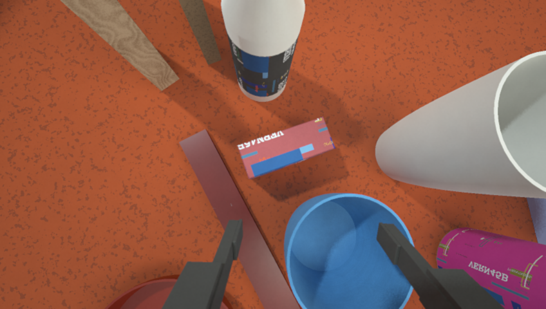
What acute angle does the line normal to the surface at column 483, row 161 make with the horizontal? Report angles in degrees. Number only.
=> 0
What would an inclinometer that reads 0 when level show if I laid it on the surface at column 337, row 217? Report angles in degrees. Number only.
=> 0
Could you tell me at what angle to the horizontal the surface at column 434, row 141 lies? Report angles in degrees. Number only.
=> 89
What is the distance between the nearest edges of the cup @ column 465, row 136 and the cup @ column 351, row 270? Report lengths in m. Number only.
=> 0.04
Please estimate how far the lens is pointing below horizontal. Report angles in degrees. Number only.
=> 82
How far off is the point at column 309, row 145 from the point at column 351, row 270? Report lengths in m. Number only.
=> 0.14
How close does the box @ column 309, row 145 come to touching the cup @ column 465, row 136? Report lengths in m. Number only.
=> 0.06
